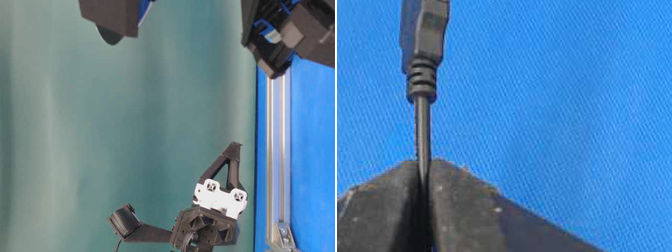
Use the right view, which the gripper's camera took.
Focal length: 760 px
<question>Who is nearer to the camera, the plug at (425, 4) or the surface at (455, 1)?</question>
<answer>The plug at (425, 4)</answer>
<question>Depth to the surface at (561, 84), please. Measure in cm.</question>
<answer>25.8 cm</answer>
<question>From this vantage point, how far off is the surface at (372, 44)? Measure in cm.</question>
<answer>25.6 cm</answer>
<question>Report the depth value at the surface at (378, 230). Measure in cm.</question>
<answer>10.1 cm</answer>
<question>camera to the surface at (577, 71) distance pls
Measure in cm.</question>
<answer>26.1 cm</answer>
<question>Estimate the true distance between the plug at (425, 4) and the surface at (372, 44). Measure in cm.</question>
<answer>9.3 cm</answer>
